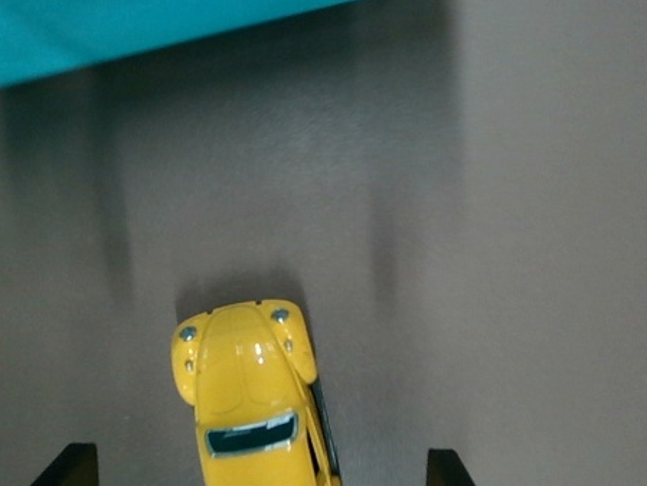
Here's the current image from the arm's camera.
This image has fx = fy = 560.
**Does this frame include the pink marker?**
no

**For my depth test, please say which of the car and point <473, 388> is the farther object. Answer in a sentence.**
Point <473, 388> is further away.

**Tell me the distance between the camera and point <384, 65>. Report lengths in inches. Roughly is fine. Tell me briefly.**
Somewhere near 8 in.

